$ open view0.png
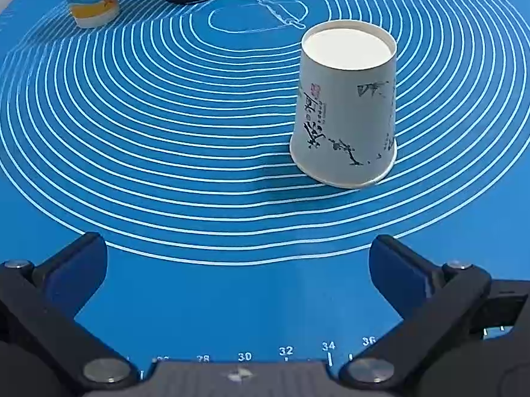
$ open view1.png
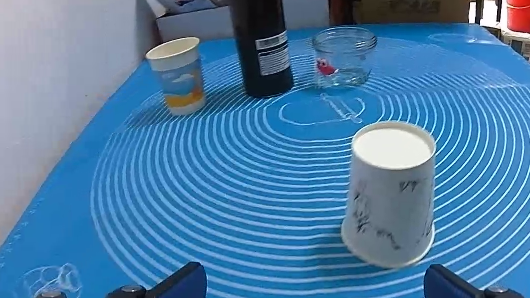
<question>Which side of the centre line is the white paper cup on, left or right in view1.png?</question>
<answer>right</answer>
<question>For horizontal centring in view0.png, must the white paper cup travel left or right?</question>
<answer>left</answer>
